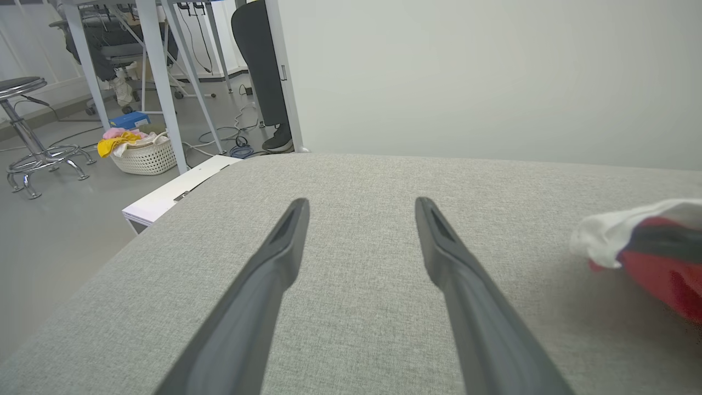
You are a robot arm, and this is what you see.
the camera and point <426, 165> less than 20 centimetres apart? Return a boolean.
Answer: false
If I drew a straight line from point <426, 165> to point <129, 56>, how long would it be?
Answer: 2562 millimetres
